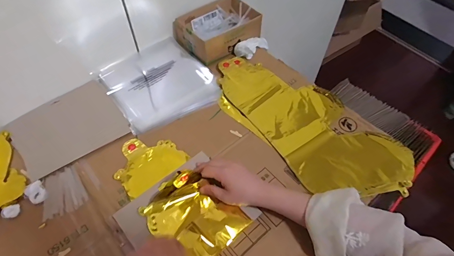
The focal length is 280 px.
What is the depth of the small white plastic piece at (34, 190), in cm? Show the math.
Edges: (30, 183), (41, 202)
Physical size ≈ 3.7 cm
Size in pixels = √((41 - 30)² + (202 - 183)²) = 22 px
Depth = focal length · physical size / size in pixels = 280 · 3.7 / 22 = 47.1 cm
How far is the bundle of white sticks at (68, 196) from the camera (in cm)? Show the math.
Edges: (42, 220), (88, 197)
Physical size ≈ 9.0 cm
Size in pixels = √((88 - 42)² + (220 - 197)²) = 51 px
Depth = focal length · physical size / size in pixels = 280 · 9.0 / 51 = 49.4 cm
